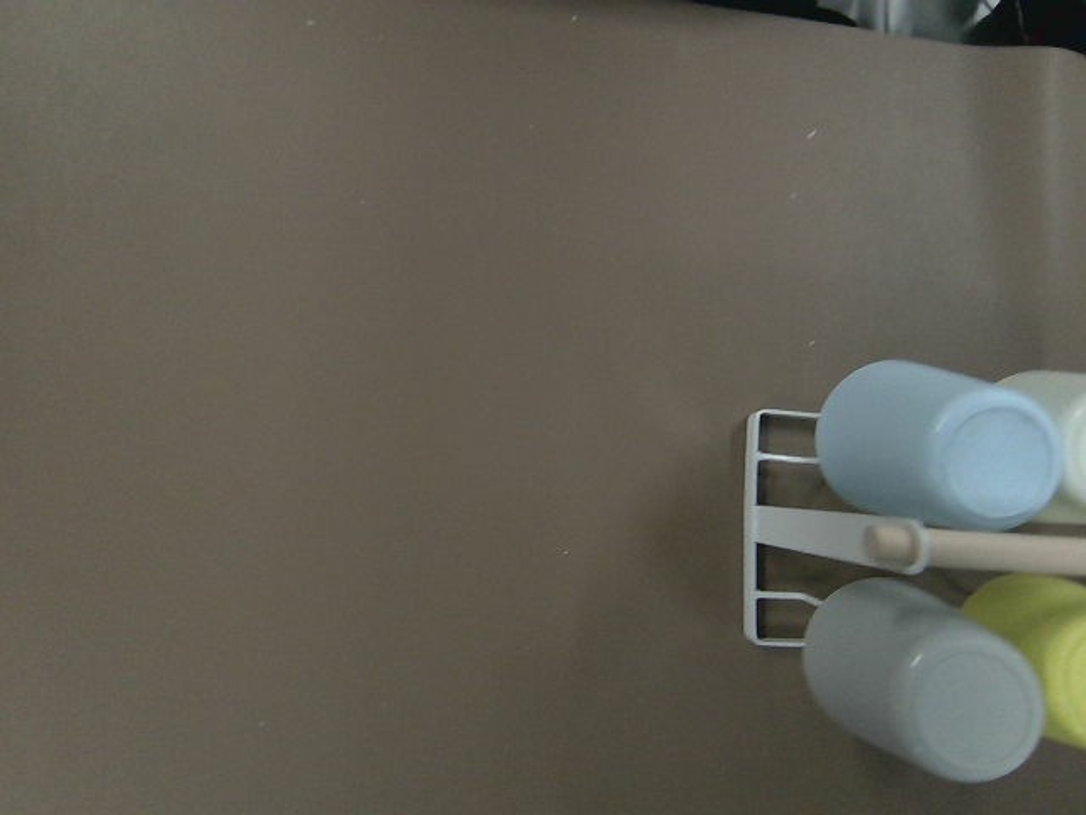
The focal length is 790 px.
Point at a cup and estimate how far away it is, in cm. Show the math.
Pixel: (918, 680)
Endpoints: (811, 619), (1036, 745)
Size in pixels = √((1036 - 811)² + (745 - 619)²) = 258 px
Physical size ≈ 10.0 cm
Depth = focal length · physical size / size in pixels = 790 · 10.0 / 258 = 30.6 cm
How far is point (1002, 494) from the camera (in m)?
0.302
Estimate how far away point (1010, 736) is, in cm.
28.8
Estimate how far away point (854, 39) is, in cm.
48.9
